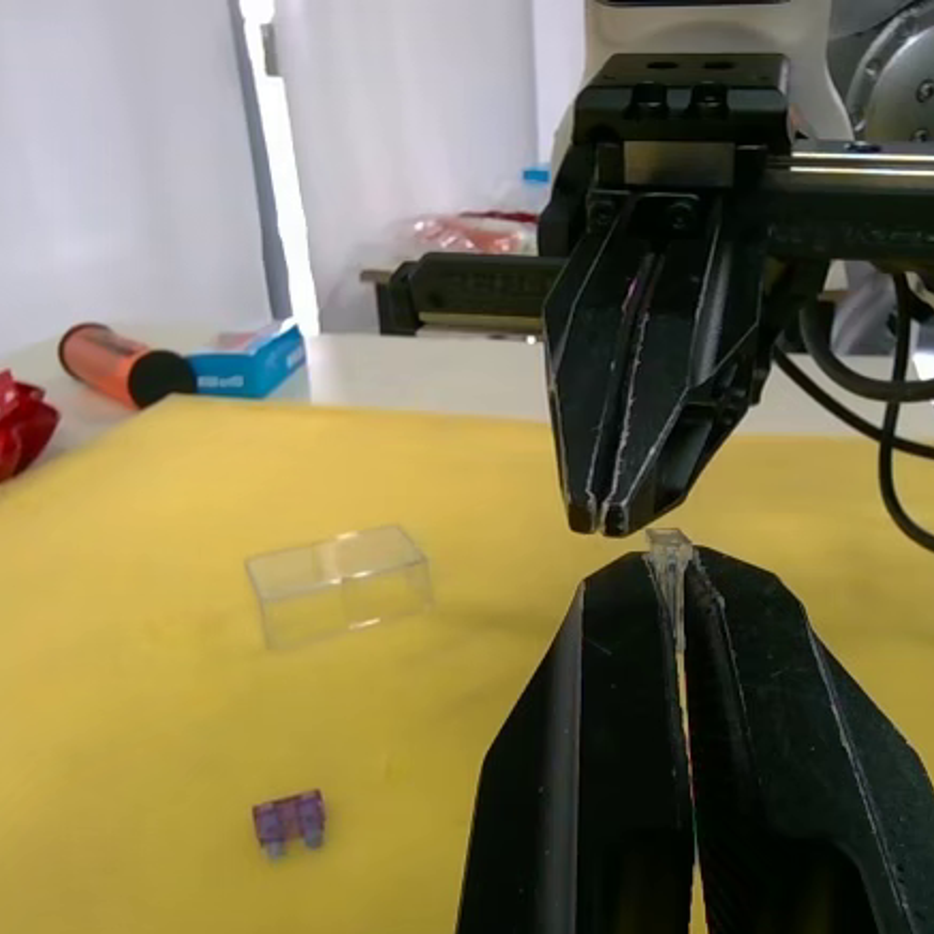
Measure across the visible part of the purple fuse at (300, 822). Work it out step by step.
Real size ≈ 1.9 cm
Edges: (255, 832), (326, 817)
Size in the image = √((326 - 255)² + (832 - 817)²) = 73 px
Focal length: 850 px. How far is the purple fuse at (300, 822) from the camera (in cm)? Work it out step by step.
Distance from the camera = focal length × real size / size in the image = 850 × 1.9 / 73 = 22.1 cm
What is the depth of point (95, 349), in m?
0.618
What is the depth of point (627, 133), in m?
0.154
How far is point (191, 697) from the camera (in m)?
0.287
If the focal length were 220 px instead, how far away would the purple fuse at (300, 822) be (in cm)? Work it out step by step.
Distance from the camera = focal length × real size / size in the image = 220 × 1.9 / 73 = 5.7 cm
